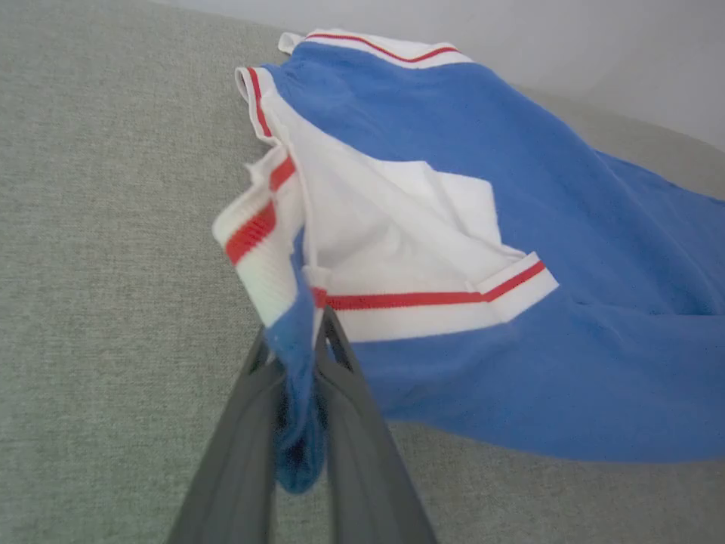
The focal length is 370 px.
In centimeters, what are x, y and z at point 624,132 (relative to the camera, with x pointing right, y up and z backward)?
(25.6, 13.7, -38.7)

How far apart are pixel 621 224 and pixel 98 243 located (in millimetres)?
290

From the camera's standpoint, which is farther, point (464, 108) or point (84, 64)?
point (464, 108)

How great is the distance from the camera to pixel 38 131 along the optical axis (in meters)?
0.149

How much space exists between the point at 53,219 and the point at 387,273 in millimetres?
141

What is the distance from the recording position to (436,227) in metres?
0.190

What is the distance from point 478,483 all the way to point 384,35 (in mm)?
439

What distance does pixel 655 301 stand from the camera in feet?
0.798

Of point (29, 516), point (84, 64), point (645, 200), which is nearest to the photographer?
point (29, 516)

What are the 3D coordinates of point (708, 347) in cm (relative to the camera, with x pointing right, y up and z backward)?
(19.4, -4.2, -22.7)

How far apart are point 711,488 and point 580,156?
0.197 m

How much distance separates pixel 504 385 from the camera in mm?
167

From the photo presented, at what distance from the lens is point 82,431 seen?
0.359ft

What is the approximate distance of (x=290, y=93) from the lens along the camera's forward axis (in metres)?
0.202

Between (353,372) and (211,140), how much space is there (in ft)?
0.511

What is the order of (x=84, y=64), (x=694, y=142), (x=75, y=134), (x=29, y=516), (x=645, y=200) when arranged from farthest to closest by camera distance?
(x=694, y=142), (x=645, y=200), (x=84, y=64), (x=75, y=134), (x=29, y=516)

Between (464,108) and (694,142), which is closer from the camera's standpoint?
(464,108)

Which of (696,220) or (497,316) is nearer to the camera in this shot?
(497,316)

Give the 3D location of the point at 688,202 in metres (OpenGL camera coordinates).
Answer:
(0.268, 0.057, -0.331)

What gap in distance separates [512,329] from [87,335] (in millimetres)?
176

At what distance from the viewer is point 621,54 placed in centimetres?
50.2

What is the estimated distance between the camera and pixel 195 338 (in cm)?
13.4

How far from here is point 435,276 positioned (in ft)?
0.584
